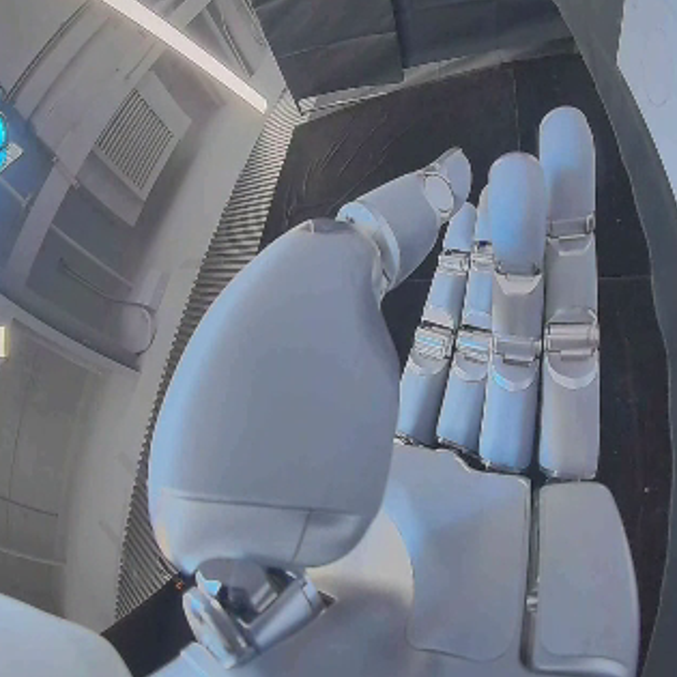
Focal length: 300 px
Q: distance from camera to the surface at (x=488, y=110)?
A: 84.5 cm
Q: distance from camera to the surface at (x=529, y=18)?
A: 70.1 cm
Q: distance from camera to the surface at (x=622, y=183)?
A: 54.5 cm
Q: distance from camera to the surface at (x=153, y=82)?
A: 149.4 cm
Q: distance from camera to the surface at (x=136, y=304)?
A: 164.7 cm
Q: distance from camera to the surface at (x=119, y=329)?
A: 161.5 cm
